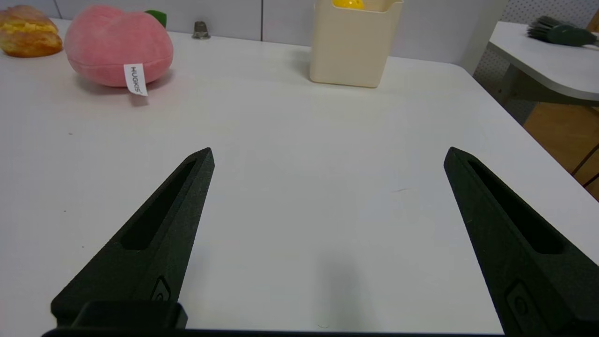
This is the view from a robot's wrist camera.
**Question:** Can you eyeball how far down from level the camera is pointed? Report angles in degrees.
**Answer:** 38

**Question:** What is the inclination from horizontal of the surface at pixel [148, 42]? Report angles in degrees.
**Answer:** 53

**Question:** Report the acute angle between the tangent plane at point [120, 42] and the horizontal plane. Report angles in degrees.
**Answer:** 43

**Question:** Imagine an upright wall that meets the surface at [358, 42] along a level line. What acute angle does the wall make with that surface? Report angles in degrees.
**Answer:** 1

